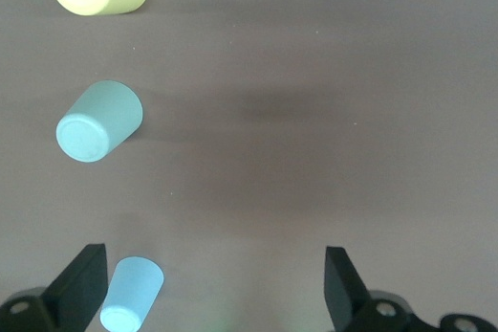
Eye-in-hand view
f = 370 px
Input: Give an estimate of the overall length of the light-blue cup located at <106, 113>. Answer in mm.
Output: 101
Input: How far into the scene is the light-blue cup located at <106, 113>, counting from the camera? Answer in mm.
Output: 390
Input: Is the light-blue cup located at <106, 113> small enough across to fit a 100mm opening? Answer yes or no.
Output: Yes.
